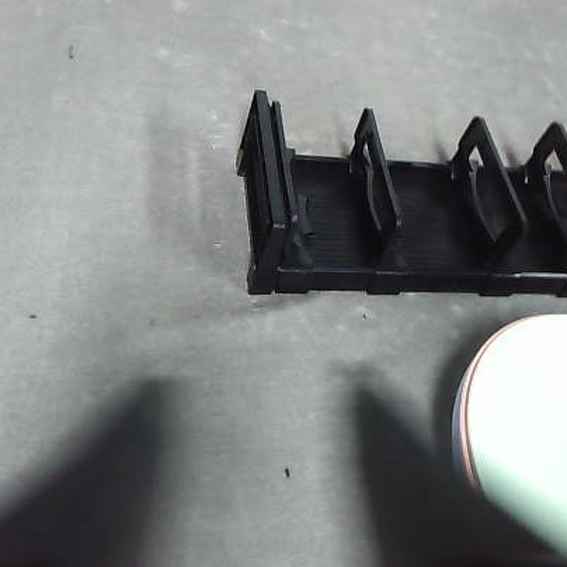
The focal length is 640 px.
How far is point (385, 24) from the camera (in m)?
0.64
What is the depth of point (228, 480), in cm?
35.9
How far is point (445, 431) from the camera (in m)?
0.40
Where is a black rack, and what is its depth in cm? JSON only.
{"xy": [362, 222], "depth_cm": 47.9}
